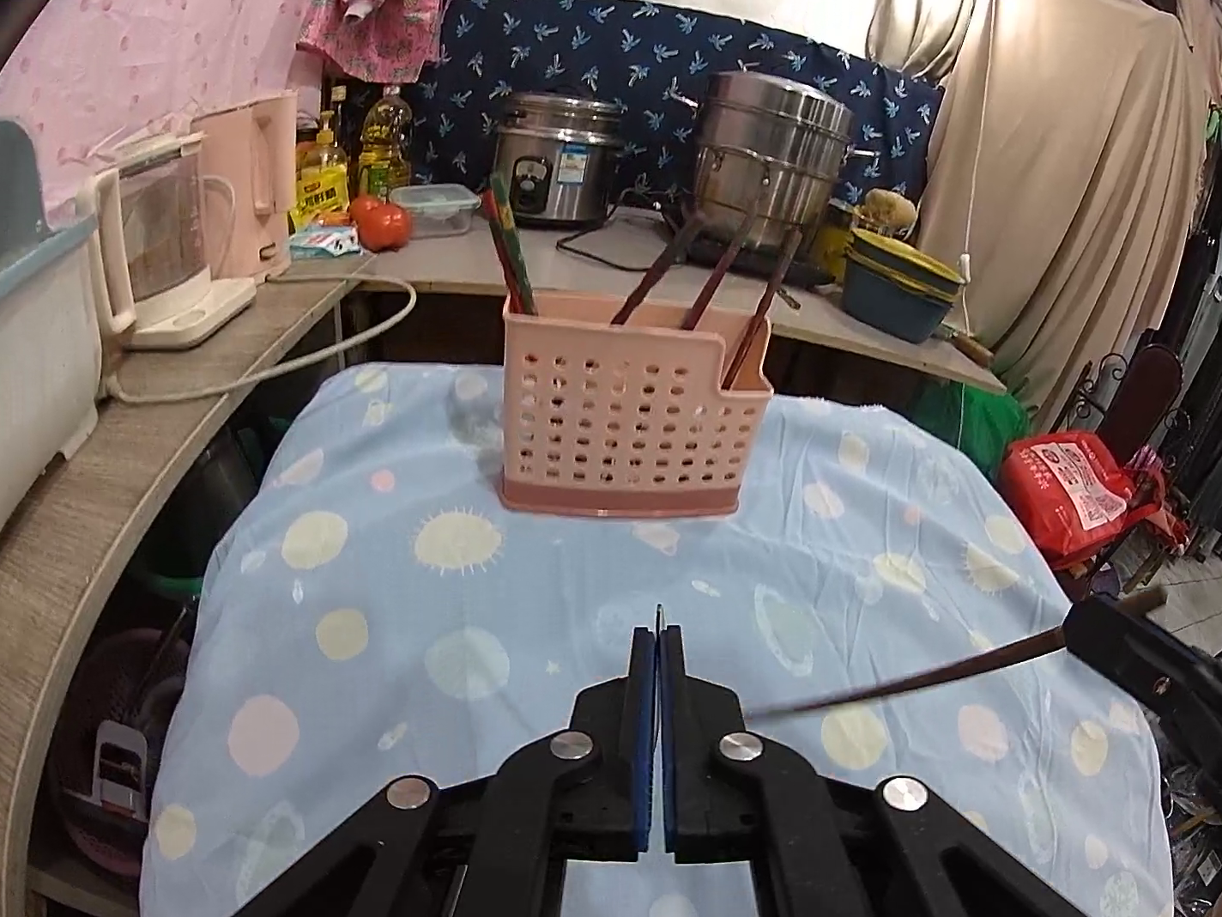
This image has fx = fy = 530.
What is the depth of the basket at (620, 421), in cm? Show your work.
Real size ≈ 18.0 cm
Edges: (503, 400), (765, 412)
Apparent size = √((765 - 503)² + (412 - 400)²) = 262 px
Distance from the camera = focal length · real size / apparent size = 530 · 18.0 / 262 = 36.4 cm
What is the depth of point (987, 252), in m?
1.003
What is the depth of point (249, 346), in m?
0.373
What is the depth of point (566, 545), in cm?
36.0
